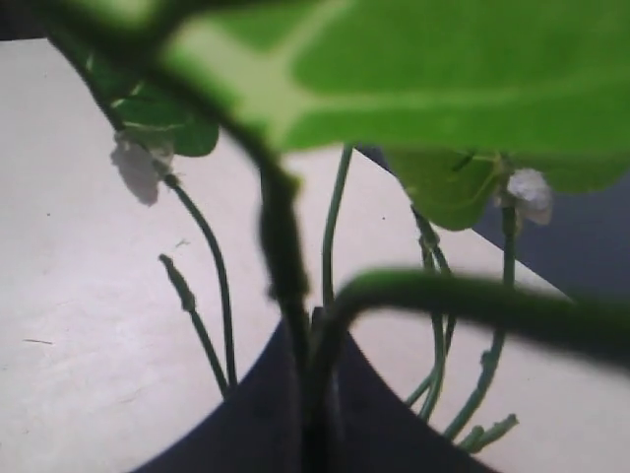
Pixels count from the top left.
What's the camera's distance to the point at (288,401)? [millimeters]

77 mm

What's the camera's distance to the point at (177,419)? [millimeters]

277 mm

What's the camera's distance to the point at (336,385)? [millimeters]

82 mm

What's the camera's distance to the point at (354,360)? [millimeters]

92 mm

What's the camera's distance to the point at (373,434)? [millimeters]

68 mm

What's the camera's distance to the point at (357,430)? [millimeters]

69 mm

